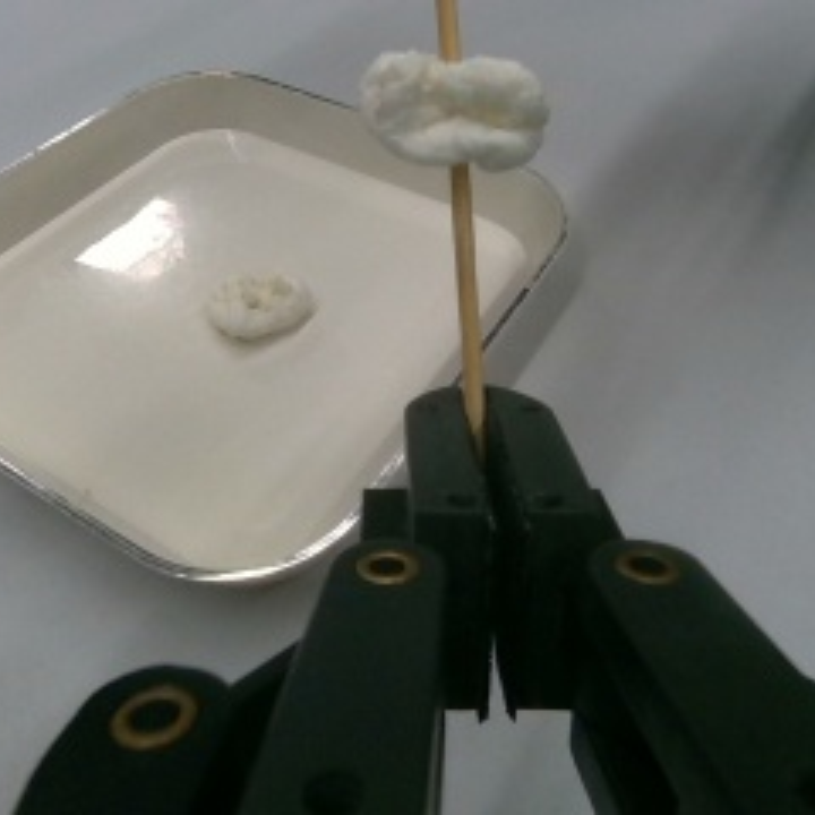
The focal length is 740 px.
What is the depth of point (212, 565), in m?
0.153
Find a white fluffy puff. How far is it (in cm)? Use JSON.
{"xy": [449, 110], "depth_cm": 10.1}
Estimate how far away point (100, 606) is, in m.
0.149
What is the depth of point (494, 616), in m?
0.083
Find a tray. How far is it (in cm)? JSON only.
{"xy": [202, 439], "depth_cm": 17.3}
